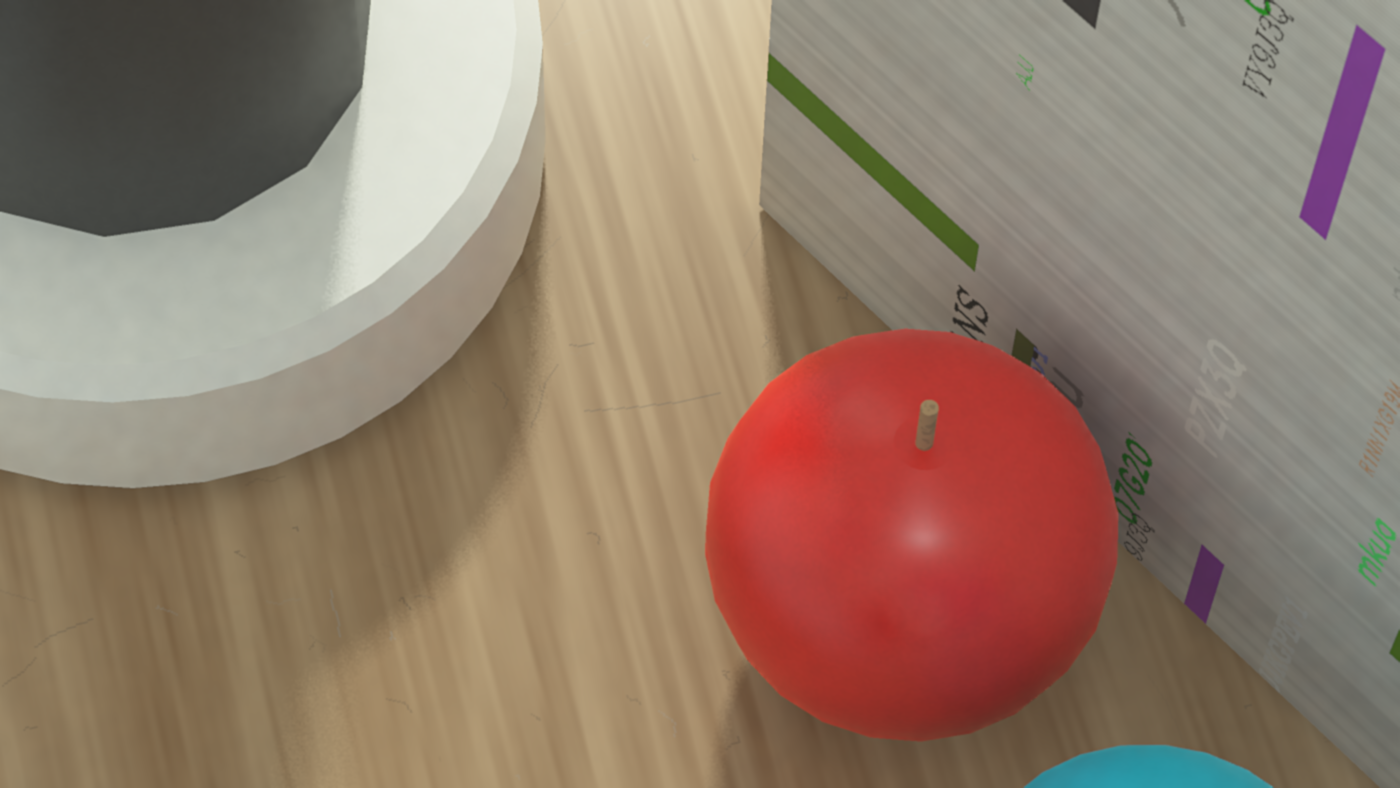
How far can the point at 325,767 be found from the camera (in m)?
0.558

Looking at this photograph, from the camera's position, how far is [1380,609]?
52.4cm

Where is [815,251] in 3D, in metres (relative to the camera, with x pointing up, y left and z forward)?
(0.023, -0.019, 0.601)

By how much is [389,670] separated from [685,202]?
0.313 feet

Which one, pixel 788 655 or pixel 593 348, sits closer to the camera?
pixel 788 655

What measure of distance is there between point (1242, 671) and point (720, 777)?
3.21 inches

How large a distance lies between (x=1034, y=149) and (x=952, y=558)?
0.058 meters

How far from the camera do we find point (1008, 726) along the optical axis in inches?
22.20

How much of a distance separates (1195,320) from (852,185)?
3.08 inches

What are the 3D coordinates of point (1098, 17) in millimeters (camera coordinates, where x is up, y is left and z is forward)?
(49, -52, 485)

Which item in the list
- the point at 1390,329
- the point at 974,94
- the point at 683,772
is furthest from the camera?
the point at 683,772

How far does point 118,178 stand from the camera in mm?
549

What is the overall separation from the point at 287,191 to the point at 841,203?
0.282ft

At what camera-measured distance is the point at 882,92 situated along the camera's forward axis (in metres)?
0.548

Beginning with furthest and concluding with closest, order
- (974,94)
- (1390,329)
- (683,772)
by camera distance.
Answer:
(683,772)
(974,94)
(1390,329)

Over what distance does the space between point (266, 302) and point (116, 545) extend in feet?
0.159

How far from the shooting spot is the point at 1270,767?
0.561 metres

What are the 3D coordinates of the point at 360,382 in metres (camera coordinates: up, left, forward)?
(0.002, 0.052, 0.572)

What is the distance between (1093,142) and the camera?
507 millimetres

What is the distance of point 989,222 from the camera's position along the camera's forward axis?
0.546m

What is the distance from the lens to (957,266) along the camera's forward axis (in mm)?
564
